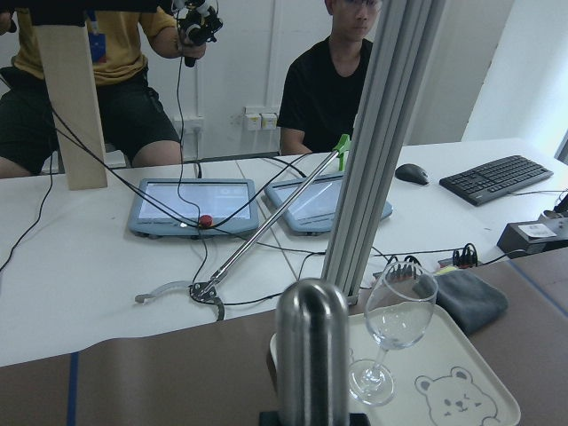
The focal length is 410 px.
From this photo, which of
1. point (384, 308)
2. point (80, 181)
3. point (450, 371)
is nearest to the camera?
point (384, 308)

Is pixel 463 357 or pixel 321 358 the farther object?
pixel 463 357

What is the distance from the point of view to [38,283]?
31.52 inches

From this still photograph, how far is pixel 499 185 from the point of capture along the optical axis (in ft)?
4.248

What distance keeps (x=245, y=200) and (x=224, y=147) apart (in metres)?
1.665

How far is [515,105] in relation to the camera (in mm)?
2363

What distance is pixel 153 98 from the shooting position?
1.406 meters

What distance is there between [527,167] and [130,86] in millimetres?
1396

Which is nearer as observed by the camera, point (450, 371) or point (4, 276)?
point (450, 371)

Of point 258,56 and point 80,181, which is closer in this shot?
point 80,181

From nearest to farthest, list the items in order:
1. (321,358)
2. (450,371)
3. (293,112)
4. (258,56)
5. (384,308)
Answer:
(321,358), (384,308), (450,371), (293,112), (258,56)

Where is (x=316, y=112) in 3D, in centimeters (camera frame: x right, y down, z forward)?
(11.9, -38.4, 153.8)

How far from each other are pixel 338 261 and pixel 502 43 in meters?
1.994

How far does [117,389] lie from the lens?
53.1cm

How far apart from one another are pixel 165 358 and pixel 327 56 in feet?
4.184

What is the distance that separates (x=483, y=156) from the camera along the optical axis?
1.499 m

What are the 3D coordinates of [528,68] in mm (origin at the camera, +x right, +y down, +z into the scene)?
(1326, -797, 2235)

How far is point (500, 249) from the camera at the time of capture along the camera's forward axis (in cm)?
104.5

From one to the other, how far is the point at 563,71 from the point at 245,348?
260.7 centimetres

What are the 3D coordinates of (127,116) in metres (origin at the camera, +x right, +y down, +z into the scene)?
(-0.500, -0.314, 1.314)

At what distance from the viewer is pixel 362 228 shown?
599 mm

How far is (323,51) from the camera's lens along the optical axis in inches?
60.14

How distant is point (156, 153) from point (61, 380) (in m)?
0.804
